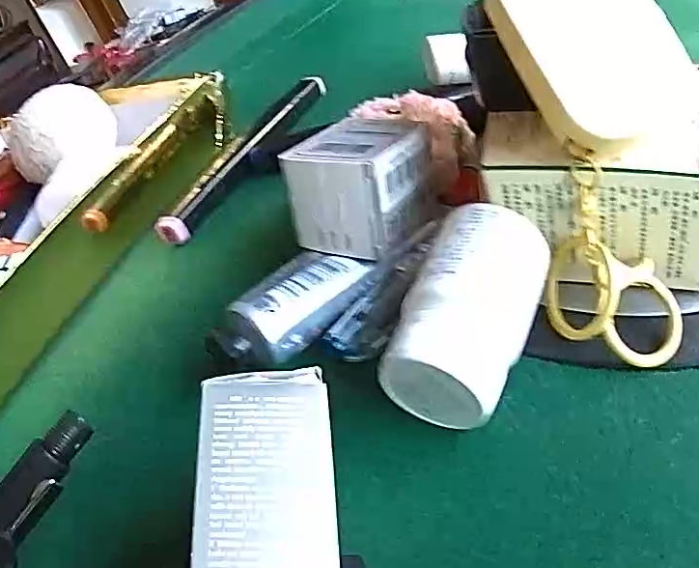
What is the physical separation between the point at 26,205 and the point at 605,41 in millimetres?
325

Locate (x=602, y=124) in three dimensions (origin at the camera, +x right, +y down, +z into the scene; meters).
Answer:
(0.063, -0.042, 0.137)

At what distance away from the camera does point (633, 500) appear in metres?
0.12

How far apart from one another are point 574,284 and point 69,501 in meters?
0.17

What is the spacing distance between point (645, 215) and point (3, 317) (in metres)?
0.22

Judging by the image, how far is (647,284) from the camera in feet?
0.52

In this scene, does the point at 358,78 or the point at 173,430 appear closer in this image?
the point at 173,430

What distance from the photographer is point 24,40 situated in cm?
154.5

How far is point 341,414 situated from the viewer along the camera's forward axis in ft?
0.54

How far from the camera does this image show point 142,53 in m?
2.32

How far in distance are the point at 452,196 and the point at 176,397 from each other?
4.84 inches

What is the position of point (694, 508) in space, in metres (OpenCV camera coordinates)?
(0.084, 0.046, 0.117)

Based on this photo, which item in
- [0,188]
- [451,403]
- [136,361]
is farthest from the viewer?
[0,188]

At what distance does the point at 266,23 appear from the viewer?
52.5 centimetres

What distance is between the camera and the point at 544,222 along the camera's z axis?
0.548 feet

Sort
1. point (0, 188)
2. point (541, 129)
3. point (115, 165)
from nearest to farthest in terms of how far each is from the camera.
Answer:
1. point (541, 129)
2. point (115, 165)
3. point (0, 188)

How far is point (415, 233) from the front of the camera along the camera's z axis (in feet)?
0.66

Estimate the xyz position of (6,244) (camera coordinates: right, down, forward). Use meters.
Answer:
(-0.175, -0.028, 0.274)

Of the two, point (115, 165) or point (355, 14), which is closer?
point (115, 165)

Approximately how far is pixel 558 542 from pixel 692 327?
0.263ft

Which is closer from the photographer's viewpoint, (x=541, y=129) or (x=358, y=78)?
(x=541, y=129)

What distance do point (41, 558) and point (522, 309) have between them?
0.516ft

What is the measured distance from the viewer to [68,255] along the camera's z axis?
0.764 feet
